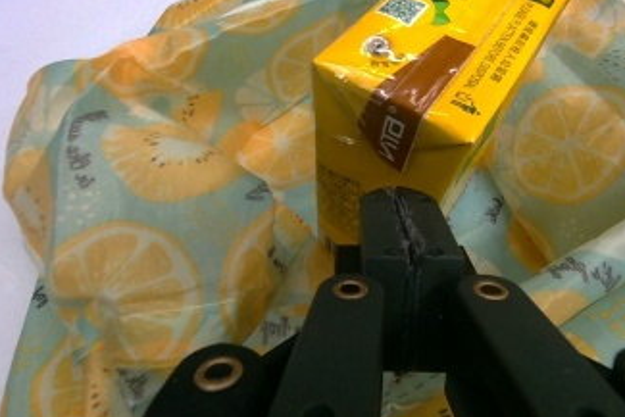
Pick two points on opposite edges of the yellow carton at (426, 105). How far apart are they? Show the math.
Actual size: about 4.0 cm
Edge pixels: (327, 49), (485, 138)
Size in pixels = sqrt((485 - 327)^2 + (138 - 49)^2) = 181 px
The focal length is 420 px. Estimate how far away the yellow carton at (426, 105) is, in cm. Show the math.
Depth = focal length * actual size / size in pixels = 420 * 4.0 / 181 = 9.3 cm
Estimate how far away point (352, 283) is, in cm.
7.3
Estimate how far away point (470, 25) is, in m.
0.101
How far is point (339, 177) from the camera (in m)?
0.104
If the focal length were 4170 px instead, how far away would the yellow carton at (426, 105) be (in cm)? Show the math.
Depth = focal length * actual size / size in pixels = 4170 * 4.0 / 181 = 92.2 cm
